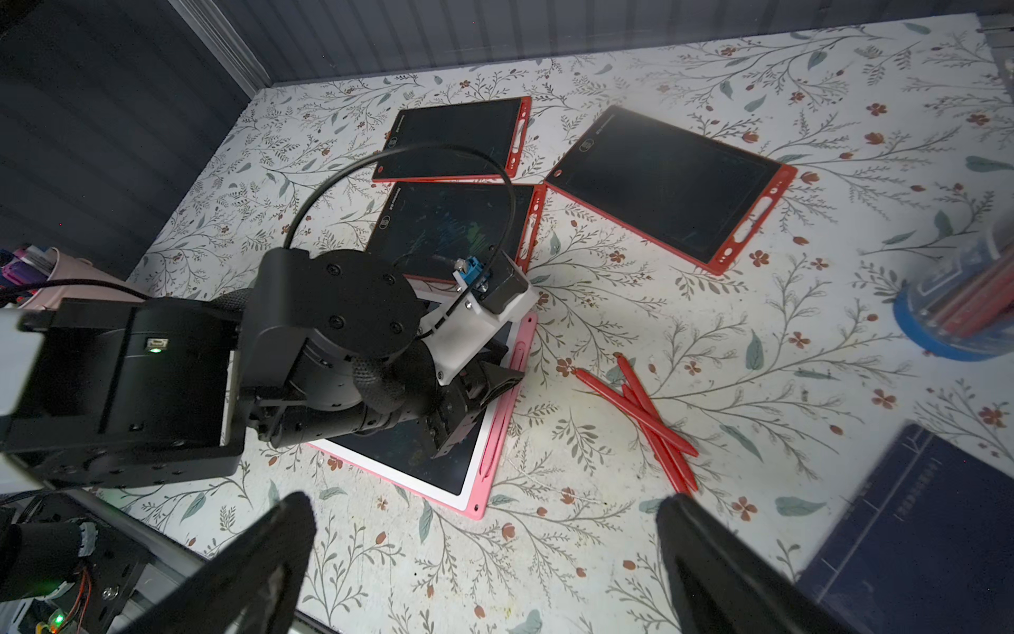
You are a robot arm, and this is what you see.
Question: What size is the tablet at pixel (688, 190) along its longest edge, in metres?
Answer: Approximately 0.221 metres.

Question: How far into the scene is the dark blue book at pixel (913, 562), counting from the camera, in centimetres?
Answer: Around 22.2 centimetres.

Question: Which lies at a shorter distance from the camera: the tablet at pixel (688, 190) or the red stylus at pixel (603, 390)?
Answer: Pretty sure it's the red stylus.

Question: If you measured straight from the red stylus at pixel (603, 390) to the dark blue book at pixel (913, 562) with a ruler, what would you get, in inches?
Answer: About 8.1 inches apart.

